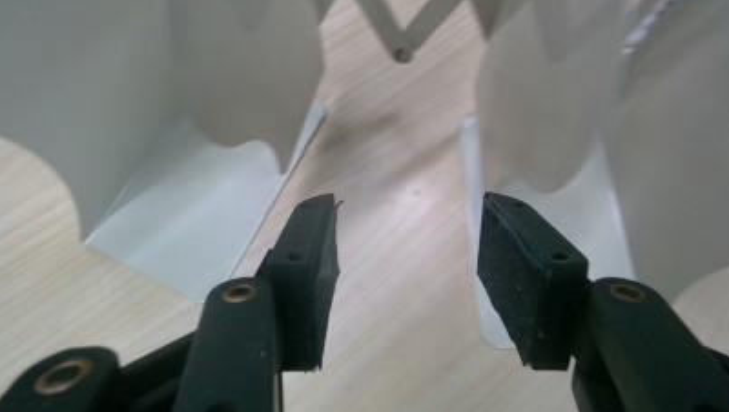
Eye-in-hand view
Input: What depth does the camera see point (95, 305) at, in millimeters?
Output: 210 millimeters.
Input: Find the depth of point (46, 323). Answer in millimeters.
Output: 207 millimeters.
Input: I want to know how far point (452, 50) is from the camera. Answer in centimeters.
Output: 27 centimeters.
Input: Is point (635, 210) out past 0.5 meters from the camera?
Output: Nope.
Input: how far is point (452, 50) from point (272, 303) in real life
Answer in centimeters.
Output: 25 centimeters.
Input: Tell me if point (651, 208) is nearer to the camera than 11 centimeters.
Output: Nope.
